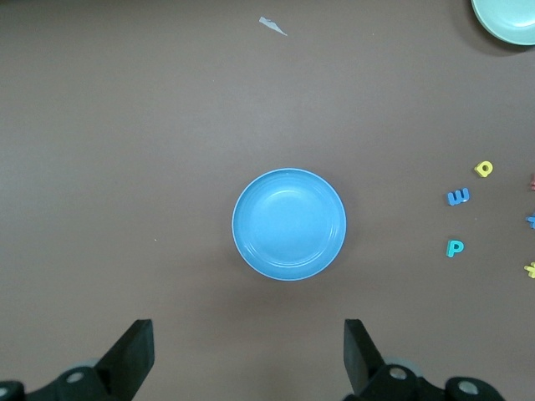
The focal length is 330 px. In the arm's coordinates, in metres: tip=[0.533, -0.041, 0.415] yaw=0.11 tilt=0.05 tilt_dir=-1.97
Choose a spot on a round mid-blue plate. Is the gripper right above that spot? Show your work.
Round mid-blue plate: pixel (288, 217)
Spot straight below the gripper: (270, 208)
Gap right in the picture ≈ 0.032 m
Gap up in the picture ≈ -0.018 m
Picture right, in the arm's axes = (cos(yaw), sin(yaw)) = (cos(0.11), sin(0.11)) = (0.994, 0.110)
Picture up, in the arm's axes = (-sin(yaw), cos(yaw)) = (-0.110, 0.994)
Move = gap right × picture right + gap up × picture up = 0.032 × (0.994, 0.110) + (-0.018) × (-0.110, 0.994) = (0.034, -0.014) m
Goal = tip + move = (0.533, -0.041) + (0.034, -0.014) = (0.567, -0.055) m
Distance to move = √(0.034² + (-0.014)²) = 0.037 m
Lined up (within 0.02 m)? 0.037 ≥ 0.02, so no
